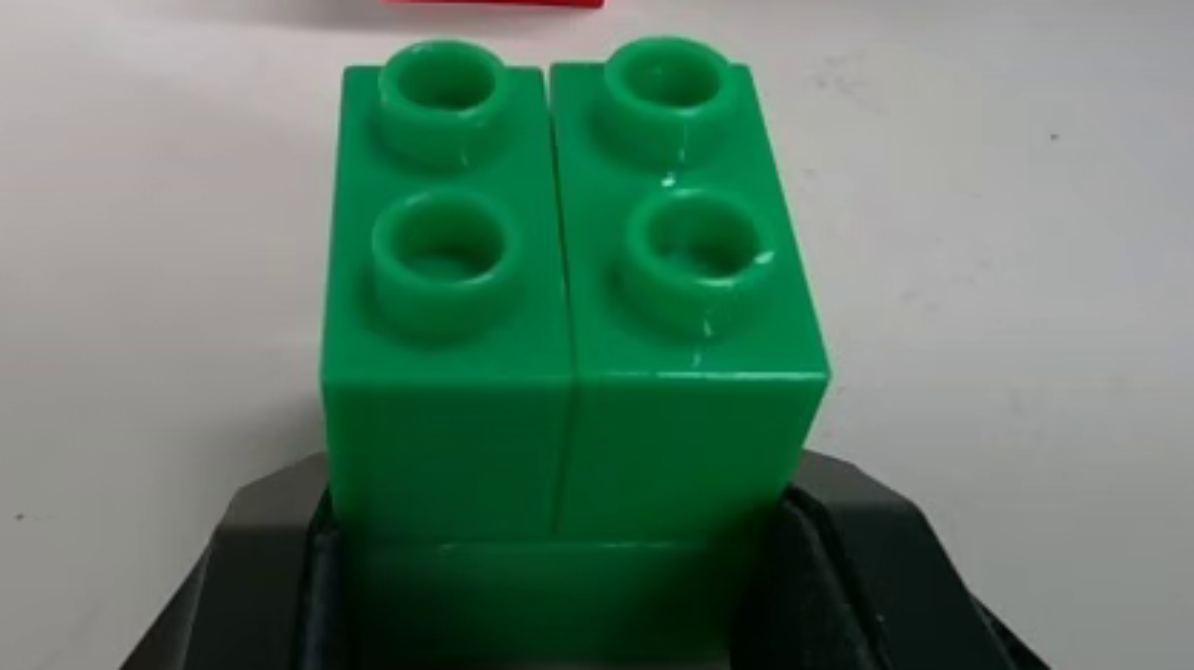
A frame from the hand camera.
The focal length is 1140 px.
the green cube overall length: 4.8cm
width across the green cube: 3.3cm
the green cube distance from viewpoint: 7.4cm
